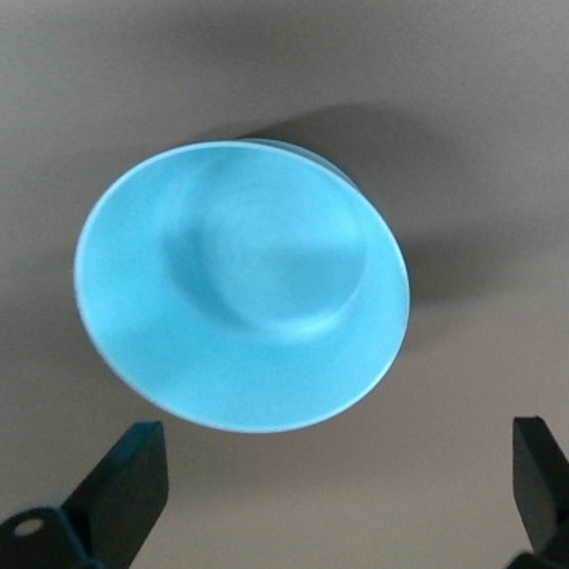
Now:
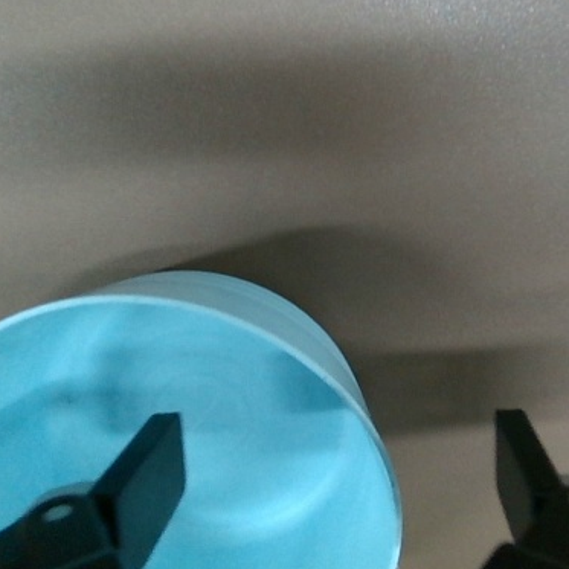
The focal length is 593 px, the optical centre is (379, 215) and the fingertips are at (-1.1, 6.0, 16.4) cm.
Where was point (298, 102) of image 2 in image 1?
[326, 12]
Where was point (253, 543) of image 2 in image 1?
[301, 344]
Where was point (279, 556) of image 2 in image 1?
[318, 352]
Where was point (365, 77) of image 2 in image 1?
out of view
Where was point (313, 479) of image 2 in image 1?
[344, 295]
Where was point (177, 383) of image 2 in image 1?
[246, 223]
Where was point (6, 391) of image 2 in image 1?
[133, 226]
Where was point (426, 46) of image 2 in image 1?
out of view
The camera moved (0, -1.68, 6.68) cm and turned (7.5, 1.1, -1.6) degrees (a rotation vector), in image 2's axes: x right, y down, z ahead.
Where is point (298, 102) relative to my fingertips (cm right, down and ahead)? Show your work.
In image 1: (326, 12)
Lens distortion: small
Without the rotation = (326, 12) rotated by (-7.5, -1.1, 1.6) degrees = (321, 94)
Parallax in x = 321 − 298 = 23 px
Pixels from centre = 321 − 379 = -58 px
Depth = (focal length × move right − pixels from centre × move ahead) ÷ parallax = (593 × 0 − (-58) × 6.68) ÷ 23 = (0 − (-387.44)) ÷ 23 = 387.44 ÷ 23 = 16.8 cm
Right of the camera = (x − centre x) × depth ÷ focal length = (298 − 379) × 16.8 ÷ 593 = -2.3 cm
Down from the camera = (y − centre y) × depth ÷ focal length = (102 − 215) × 16.8 ÷ 593 = -3.2 cm
From the fingertips = (right, down, depth) − fingertips = (-2.3, -3.2, 16.8) − (-1.1, 6.0, 16.4) = (-1.2, -9.2, 0.4) cm
If I closed now, would that point be between the fingertips? no
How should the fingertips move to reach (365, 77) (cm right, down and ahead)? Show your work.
In image 1: out of view, so can't triangulate
Estimated depth ≈ 15.8 cm
Right of the camera = (x − centre x) × depth ÷ focal length = (365 − 379) × 15.8 ÷ 593 = -0.4 cm
Down from the camera = (y − centre y) × depth ÷ focal length = (77 − 215) × 15.8 ÷ 593 = -3.7 cm
From the fingertips = (right, down, depth) − fingertips = (-0.4, -3.7, 15.8) − (-1.1, 6.0, 16.4) = (0.7, -9.7, -0.6) cm
If I closed now, would that point be between the fingertips? no
